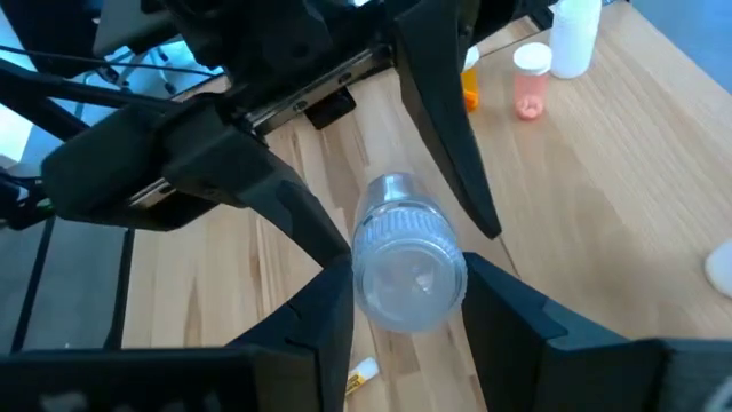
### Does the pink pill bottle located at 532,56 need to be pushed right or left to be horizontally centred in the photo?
Left.

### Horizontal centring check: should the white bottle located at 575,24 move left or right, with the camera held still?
Left.

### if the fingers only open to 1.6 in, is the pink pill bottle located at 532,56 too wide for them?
No.

